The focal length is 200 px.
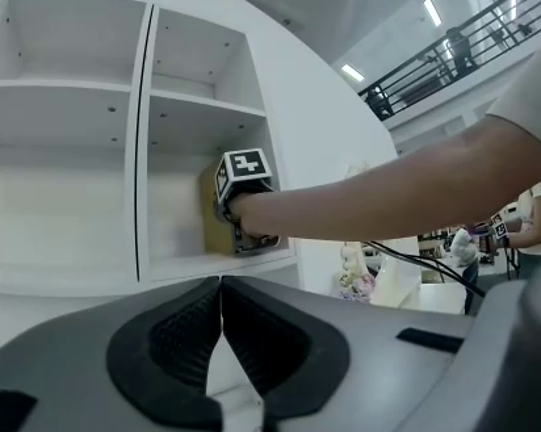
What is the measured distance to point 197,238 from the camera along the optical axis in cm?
52.0

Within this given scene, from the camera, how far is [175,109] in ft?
1.023

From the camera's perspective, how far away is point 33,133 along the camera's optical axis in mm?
212

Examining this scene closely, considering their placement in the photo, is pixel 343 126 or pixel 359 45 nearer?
pixel 343 126

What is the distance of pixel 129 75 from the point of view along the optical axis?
0.413 meters

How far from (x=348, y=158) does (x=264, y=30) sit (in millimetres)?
951

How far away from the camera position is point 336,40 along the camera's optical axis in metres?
3.418

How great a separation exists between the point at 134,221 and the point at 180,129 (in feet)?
0.850

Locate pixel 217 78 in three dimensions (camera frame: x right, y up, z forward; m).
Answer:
(-0.167, 0.490, 0.582)

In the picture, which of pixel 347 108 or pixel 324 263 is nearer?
pixel 324 263

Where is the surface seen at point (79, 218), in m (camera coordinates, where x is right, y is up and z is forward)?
(-0.443, -0.024, 0.333)

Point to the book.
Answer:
(216, 222)

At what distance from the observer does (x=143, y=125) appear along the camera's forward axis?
0.807ft

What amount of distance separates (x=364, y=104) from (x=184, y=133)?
189.4cm

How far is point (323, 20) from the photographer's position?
2924mm

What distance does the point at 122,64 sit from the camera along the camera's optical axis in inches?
15.31

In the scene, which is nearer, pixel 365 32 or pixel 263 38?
pixel 263 38

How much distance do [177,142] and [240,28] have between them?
0.399 m
